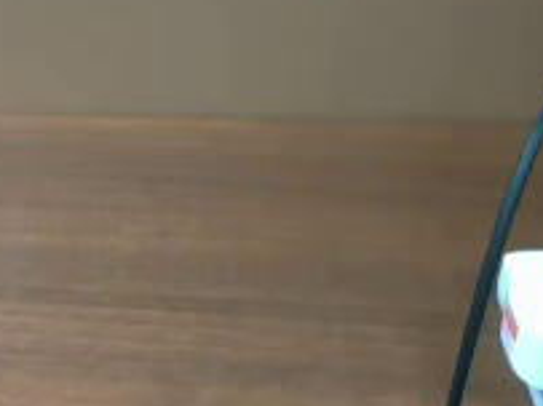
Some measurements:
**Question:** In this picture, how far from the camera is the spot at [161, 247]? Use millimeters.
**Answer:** Approx. 485 millimeters.

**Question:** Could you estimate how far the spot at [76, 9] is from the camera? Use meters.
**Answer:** Approx. 0.603 meters.

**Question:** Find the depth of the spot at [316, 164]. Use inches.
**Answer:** Approx. 22.7 inches.

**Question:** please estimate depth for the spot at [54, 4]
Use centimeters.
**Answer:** Approx. 60.1 centimeters.

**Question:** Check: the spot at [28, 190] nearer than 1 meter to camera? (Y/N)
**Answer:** Y.

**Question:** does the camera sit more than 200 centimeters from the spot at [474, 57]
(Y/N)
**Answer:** N.

